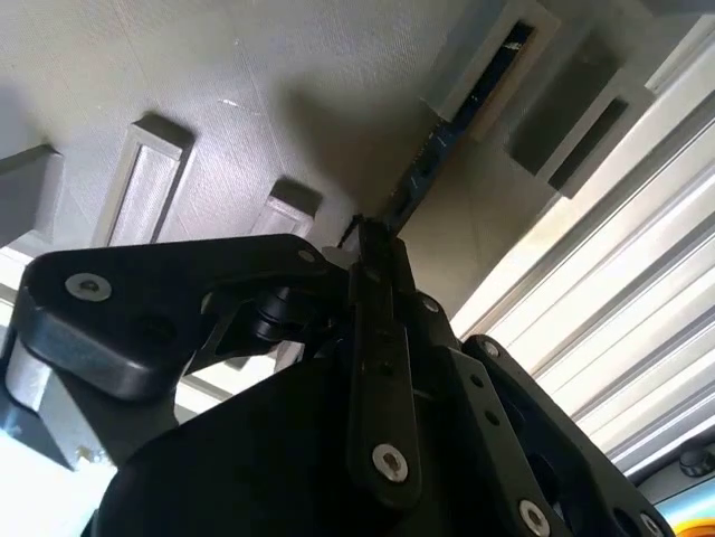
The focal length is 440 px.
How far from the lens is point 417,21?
0.429ft

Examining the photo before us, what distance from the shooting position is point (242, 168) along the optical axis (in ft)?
0.495

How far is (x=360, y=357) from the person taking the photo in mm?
82

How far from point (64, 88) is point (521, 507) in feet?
0.542

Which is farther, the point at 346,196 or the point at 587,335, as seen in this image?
the point at 587,335

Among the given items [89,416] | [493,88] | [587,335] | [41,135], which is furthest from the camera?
[587,335]

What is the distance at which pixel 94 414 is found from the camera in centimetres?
6.3

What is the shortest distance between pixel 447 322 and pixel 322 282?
36mm

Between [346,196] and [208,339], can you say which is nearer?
[208,339]

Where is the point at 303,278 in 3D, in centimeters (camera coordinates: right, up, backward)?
(-1.3, -0.2, -10.5)

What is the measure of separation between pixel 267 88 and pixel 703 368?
232mm

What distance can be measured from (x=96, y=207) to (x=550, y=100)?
159 millimetres

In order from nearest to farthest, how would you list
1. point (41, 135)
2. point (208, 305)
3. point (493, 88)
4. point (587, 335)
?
1. point (208, 305)
2. point (493, 88)
3. point (41, 135)
4. point (587, 335)

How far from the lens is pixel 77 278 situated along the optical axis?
73 millimetres

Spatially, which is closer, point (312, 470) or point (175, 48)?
point (312, 470)

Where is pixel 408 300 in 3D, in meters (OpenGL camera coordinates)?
(0.014, -0.009, -0.120)

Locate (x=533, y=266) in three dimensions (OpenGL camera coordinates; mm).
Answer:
(73, 0, -182)

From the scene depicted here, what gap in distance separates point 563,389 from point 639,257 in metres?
0.075

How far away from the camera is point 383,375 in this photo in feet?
0.263

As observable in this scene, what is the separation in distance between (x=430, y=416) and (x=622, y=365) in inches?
6.58

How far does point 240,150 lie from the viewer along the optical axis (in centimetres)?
14.8

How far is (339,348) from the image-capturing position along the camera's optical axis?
9.1 cm

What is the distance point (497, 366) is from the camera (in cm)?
10.7
